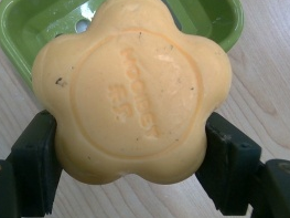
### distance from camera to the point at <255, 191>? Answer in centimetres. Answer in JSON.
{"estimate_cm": 7.3}

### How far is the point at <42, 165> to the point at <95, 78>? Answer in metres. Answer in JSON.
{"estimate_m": 0.028}

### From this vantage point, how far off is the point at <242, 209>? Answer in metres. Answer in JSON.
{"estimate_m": 0.077}

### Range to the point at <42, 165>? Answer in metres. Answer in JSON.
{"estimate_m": 0.063}

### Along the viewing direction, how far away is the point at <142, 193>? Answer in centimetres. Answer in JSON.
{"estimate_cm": 17.4}

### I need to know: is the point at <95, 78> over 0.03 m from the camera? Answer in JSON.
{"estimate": true}

